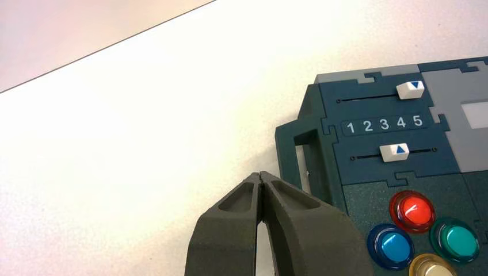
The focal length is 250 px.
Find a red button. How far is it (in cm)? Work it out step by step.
Position in the image: (416, 210)
Opposite edges: (412, 190), (412, 233)
Size in the image = 233 - 190 = 43 px
Real size ~ 3.3 cm
Distance = focal length * real size / size in the image = 250 * 3.3 / 43 = 19.2 cm
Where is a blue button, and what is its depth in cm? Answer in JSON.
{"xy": [395, 247], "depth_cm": 18.1}
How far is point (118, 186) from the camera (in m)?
0.306
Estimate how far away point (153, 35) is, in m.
0.391
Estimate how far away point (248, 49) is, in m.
0.370
